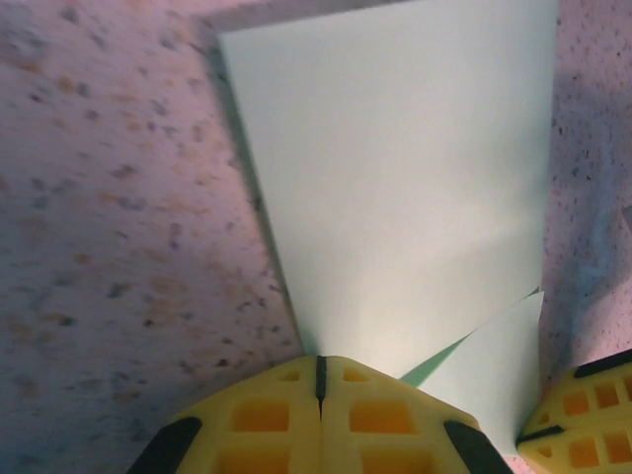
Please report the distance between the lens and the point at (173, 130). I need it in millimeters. 68 mm.
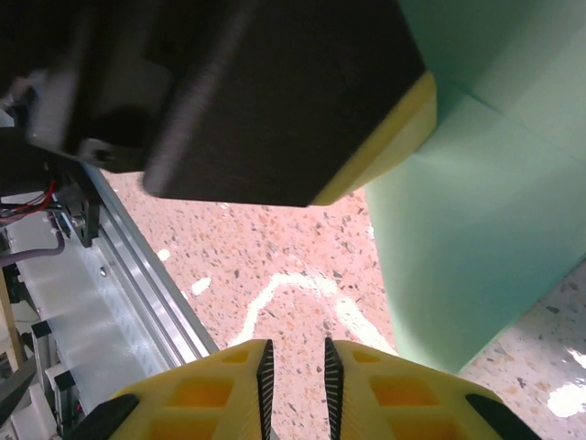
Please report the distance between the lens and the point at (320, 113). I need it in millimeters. 63 mm.
